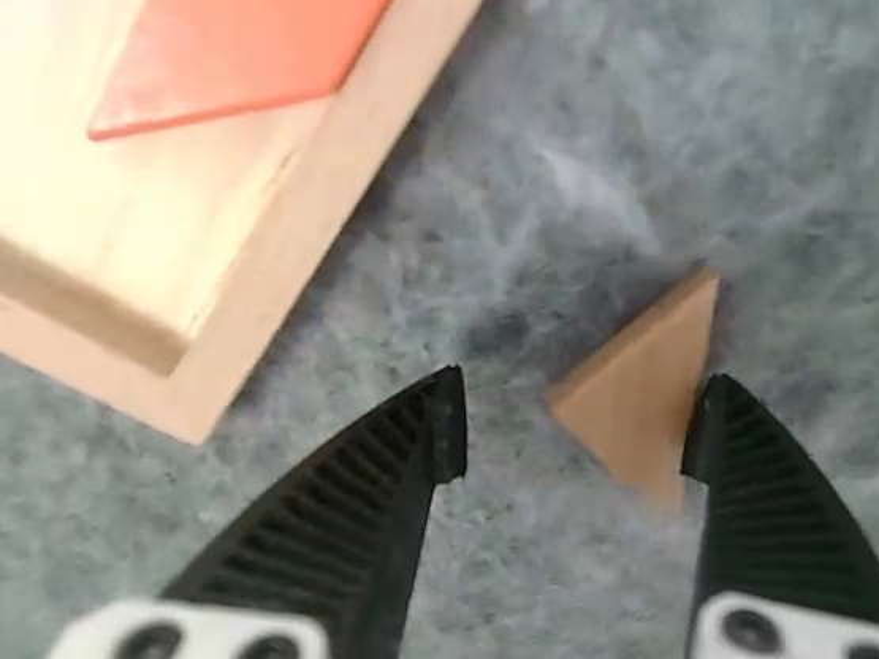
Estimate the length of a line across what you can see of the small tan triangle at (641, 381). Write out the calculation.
Physical size: about 2.1 cm
Endpoints: (574, 369), (697, 391)
Size in the image = sqrt((697 - 574)^2 + (391 - 369)^2) = 125 px
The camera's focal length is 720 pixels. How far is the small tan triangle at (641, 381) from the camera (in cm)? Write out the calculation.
Distance = focal length * physical size / size in the image = 720 * 2.1 / 125 = 12.1 cm
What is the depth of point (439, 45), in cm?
9.8
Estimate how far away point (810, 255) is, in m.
0.120
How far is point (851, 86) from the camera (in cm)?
10.9
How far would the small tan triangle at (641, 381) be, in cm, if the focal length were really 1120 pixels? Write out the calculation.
Distance = focal length * physical size / size in the image = 1120 * 2.1 / 125 = 18.8 cm
